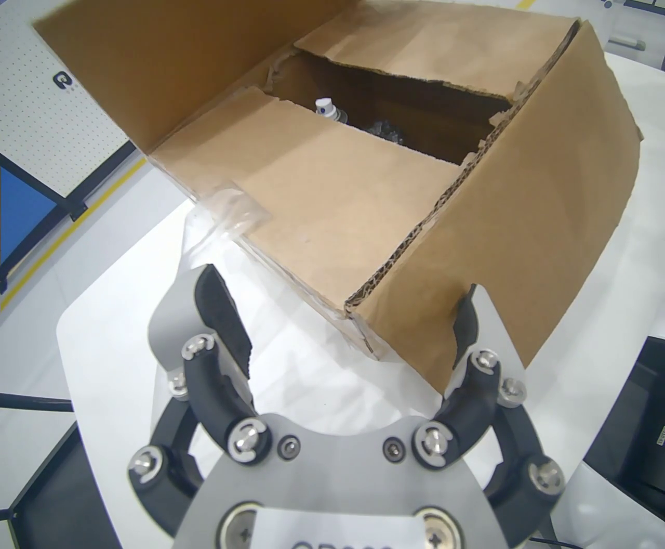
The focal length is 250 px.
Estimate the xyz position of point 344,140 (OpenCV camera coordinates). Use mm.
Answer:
(4, -96, 175)

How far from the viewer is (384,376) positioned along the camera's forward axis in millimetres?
238

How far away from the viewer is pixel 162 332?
83mm

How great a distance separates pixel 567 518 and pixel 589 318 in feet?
0.67

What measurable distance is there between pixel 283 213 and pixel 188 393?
11.1 cm

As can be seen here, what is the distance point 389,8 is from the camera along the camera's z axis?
25.1cm

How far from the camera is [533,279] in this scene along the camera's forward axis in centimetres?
13.3

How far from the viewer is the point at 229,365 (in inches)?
3.21

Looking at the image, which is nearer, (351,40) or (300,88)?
(351,40)

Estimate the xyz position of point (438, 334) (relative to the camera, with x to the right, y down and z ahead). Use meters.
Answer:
(0.047, 0.028, 0.116)

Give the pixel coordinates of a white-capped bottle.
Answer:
[324, 106]

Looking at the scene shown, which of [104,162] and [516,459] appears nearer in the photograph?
[516,459]

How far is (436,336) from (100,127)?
93.42 inches

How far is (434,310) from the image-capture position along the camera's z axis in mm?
112

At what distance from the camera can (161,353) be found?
3.25 inches

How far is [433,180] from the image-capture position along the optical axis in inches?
5.51

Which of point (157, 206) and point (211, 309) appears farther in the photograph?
point (157, 206)

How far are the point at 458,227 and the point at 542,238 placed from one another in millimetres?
59
